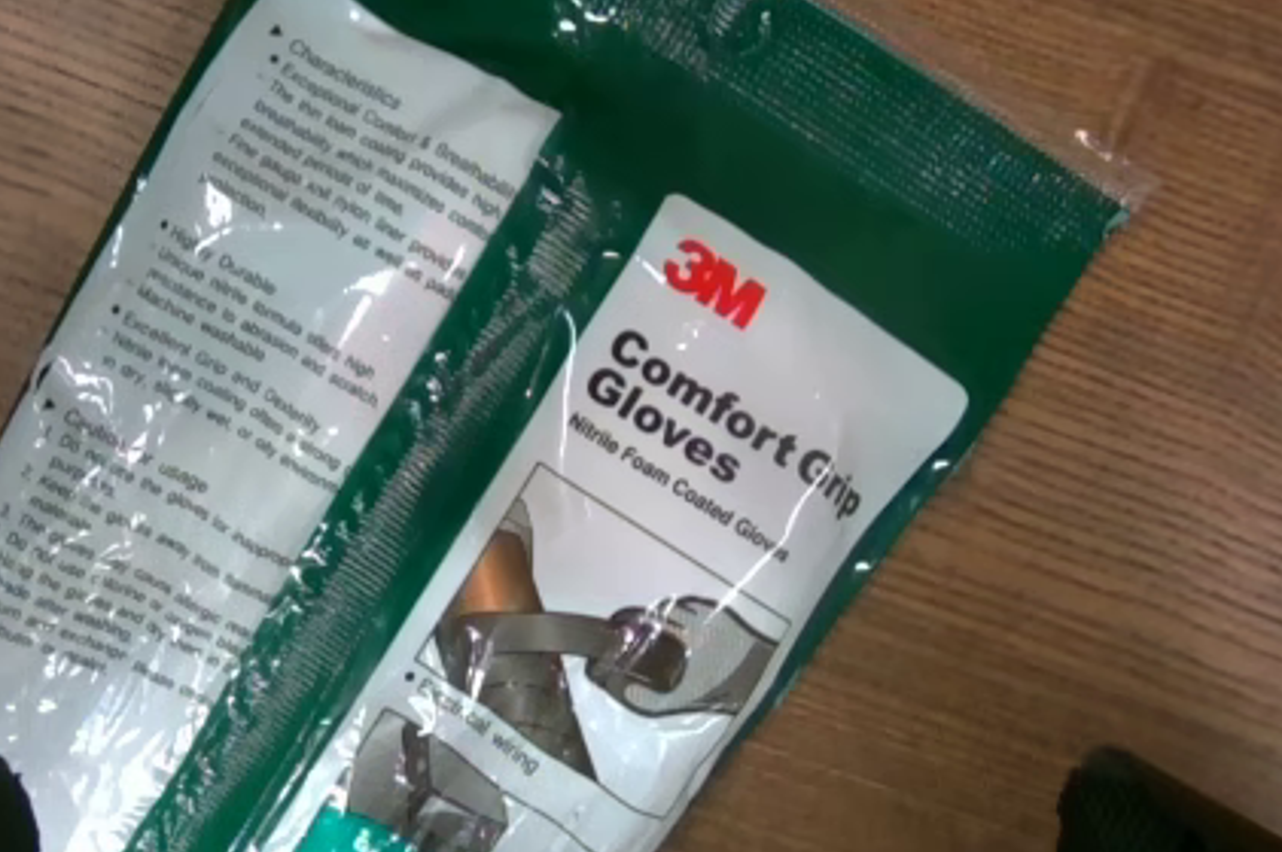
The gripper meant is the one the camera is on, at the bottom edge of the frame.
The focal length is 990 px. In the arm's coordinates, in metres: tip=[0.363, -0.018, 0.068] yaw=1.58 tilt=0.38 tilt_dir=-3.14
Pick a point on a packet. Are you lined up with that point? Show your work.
Packet: at (577, 281)
Spot straight below the gripper: (539, 644)
Error right in the image ≈ 0.006 m
Error up in the image ≈ 0.057 m
Image right, in the arm's axes = (cos(yaw), sin(yaw)) = (cos(1.58), sin(1.58)) = (-0.009, 1.000)
Image up, in the arm's axes = (-sin(yaw), cos(yaw)) = (-1.000, -0.009)
Move = error right · image right + error up · image up = 0.006 · (-0.009, 1.000) + 0.057 · (-1.000, -0.009) = (-0.057, 0.005) m
Target = tip + move = (0.363, -0.018) + (-0.057, 0.005) = (0.306, -0.013) m
Length of the move = √((-0.057)² + 0.005²) = 0.057 m
Lined up (within 0.02 m)? 0.057 ≥ 0.02, so no
